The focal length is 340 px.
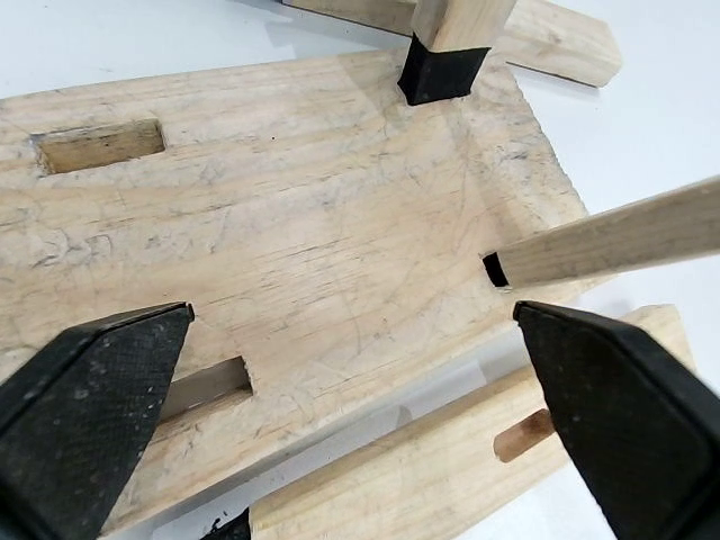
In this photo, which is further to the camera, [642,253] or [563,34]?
[563,34]

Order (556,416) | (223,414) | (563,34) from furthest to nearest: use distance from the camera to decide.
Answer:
1. (563,34)
2. (223,414)
3. (556,416)

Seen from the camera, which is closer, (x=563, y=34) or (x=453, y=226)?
(x=453, y=226)

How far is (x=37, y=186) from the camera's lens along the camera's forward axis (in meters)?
0.106

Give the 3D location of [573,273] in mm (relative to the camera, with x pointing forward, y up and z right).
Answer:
(108, 5, 68)

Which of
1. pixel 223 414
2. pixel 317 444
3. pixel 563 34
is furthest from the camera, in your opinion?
pixel 563 34

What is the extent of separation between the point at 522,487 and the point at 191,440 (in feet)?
0.372

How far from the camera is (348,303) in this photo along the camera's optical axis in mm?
118

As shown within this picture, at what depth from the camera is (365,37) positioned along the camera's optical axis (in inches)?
7.42

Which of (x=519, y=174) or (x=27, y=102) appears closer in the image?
(x=27, y=102)

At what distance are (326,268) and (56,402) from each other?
7.9 cm

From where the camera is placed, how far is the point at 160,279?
0.351ft

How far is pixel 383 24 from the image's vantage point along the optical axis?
0.185 m

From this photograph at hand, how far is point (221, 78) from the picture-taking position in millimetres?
130

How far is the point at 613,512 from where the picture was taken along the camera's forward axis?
0.063 meters

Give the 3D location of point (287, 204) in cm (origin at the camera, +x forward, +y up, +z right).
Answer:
(12.3, 3.1, -2.5)

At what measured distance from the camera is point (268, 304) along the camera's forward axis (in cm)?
11.2

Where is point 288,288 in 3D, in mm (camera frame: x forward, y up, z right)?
(115, 1, -23)

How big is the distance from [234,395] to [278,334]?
0.073 feet

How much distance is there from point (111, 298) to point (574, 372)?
0.124 metres

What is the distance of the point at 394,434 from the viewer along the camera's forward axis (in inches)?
4.71

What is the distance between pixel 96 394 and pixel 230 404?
0.043 m

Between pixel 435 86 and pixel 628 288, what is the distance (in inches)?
5.85
